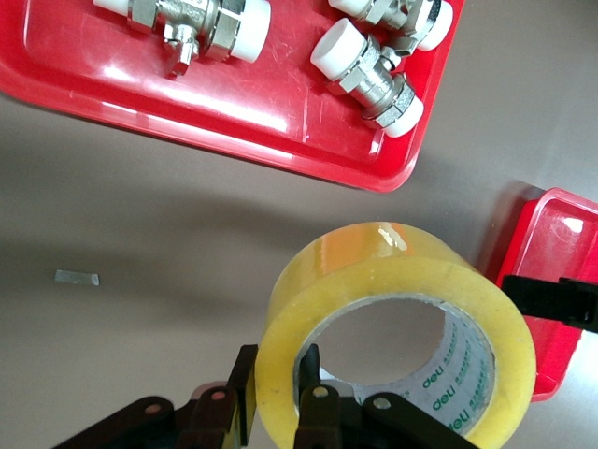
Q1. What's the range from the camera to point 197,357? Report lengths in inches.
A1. 13

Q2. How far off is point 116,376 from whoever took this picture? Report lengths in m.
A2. 0.31

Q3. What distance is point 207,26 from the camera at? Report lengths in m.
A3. 0.23

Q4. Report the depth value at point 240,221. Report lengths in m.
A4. 0.32

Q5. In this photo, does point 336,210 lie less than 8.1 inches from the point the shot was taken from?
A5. nope

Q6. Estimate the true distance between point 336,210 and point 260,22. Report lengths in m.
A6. 0.18

